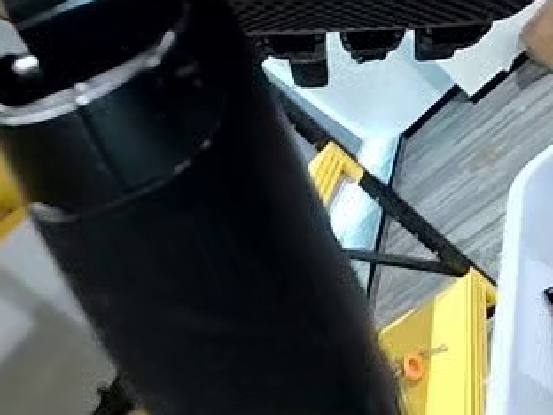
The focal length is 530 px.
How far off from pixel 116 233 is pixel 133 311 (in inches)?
0.40

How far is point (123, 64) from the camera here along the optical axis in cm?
5.2

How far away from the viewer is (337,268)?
67 millimetres

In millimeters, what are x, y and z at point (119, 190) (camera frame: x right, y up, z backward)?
(-15, 2, -52)

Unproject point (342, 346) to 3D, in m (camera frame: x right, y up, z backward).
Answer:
(0.008, -0.017, -0.067)

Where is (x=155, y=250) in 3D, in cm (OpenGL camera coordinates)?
(-1.2, -0.4, -5.5)

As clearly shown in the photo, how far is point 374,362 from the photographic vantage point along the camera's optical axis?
72mm

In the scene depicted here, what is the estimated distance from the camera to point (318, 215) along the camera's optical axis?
0.065 metres

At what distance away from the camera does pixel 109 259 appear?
0.057m

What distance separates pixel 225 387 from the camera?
65mm

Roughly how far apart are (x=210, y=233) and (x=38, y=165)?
1.8 cm

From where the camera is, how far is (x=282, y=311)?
0.203 feet

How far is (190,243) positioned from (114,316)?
0.014m

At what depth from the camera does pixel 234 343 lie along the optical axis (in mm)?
62

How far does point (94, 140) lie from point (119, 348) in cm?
2.7

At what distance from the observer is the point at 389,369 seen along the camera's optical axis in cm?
7.7

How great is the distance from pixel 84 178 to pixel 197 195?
1.1 centimetres
